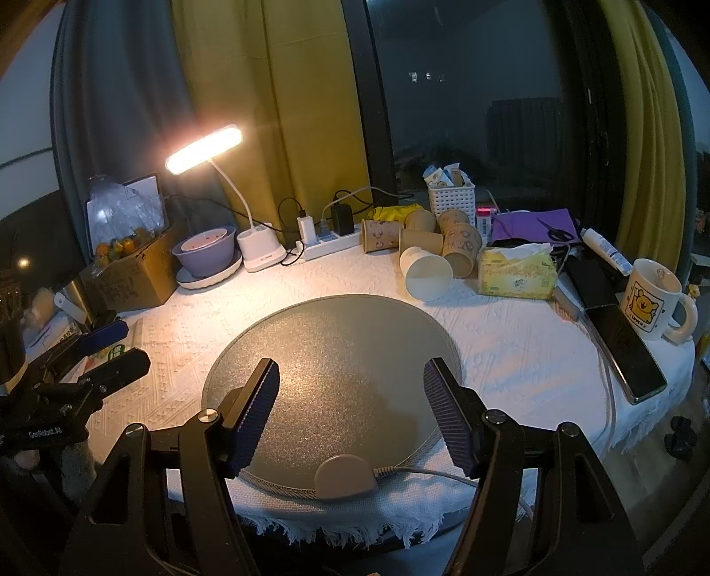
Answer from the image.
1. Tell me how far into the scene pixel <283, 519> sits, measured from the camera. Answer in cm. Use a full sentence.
From the look of it, pixel <283, 519> is 16.6 cm from the camera.
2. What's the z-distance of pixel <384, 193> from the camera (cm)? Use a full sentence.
In this image, the depth of pixel <384, 193> is roughly 65.7 cm.
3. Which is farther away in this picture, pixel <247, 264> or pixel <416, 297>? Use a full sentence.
In terms of distance to the camera, between pixel <247, 264> and pixel <416, 297> the larger belongs to pixel <247, 264>.
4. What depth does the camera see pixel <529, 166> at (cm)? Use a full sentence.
Measured from the camera, pixel <529, 166> is 72.6 cm away.
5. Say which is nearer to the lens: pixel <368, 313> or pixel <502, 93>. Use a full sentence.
Between pixel <368, 313> and pixel <502, 93>, the one more in the foreground is pixel <368, 313>.
